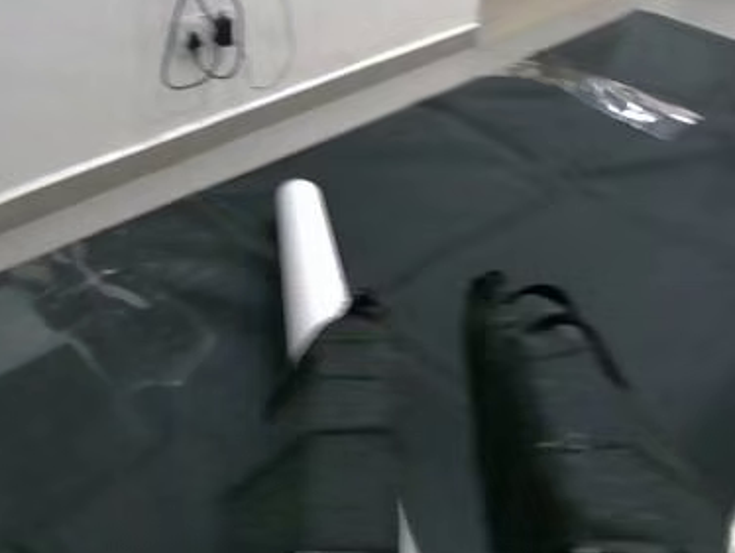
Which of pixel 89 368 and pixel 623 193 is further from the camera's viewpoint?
pixel 623 193

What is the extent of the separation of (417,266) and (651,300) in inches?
5.14

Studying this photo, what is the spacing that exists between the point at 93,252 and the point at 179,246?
0.153ft

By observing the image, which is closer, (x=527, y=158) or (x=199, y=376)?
(x=199, y=376)

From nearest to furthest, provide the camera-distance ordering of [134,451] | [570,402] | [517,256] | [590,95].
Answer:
[570,402] → [134,451] → [517,256] → [590,95]

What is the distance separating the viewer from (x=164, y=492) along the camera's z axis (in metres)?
0.32

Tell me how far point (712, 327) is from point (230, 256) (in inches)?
10.38

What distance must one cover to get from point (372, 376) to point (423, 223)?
41.1cm

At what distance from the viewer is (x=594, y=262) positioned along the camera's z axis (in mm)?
469

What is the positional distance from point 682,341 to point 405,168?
21.1 cm

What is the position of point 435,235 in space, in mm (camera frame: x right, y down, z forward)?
(41, -25, 478)

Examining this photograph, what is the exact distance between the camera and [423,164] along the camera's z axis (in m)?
0.54

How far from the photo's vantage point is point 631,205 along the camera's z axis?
520 millimetres

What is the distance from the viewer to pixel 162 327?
0.40 metres

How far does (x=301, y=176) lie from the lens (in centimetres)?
51.9

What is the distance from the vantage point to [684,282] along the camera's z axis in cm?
46.0

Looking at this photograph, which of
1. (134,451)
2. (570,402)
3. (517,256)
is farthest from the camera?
(517,256)

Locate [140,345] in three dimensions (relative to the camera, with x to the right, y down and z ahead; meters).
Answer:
(-0.109, 0.033, 0.386)

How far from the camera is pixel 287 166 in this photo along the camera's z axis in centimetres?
52.8

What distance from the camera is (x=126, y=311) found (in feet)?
1.32

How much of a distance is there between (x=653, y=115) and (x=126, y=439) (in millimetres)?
477

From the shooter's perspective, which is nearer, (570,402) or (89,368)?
(570,402)

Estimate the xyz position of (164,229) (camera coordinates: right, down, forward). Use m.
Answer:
(-0.118, -0.028, 0.461)
